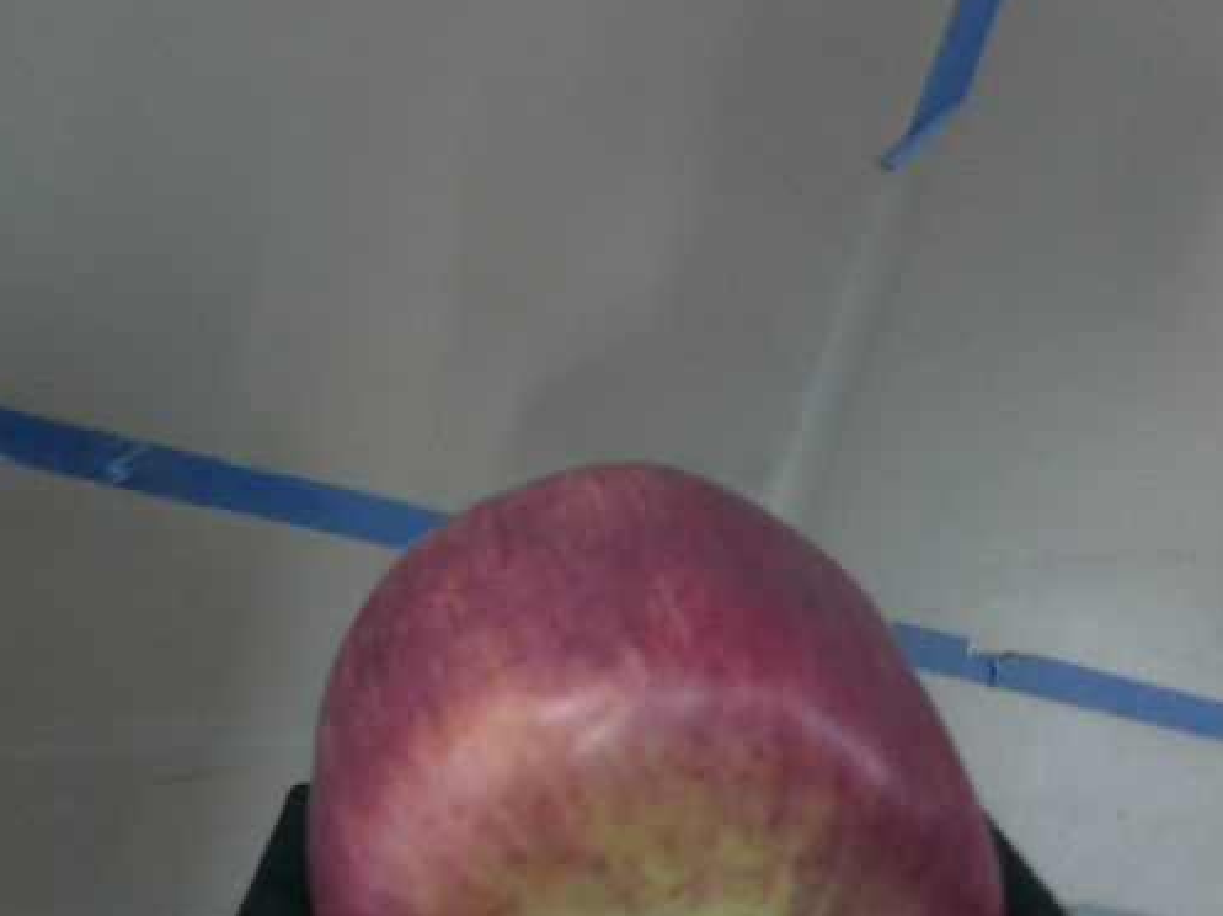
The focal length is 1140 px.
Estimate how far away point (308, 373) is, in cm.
22.6
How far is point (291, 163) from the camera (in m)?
0.217
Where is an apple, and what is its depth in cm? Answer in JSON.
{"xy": [633, 757], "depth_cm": 11.5}
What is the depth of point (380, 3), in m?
0.215
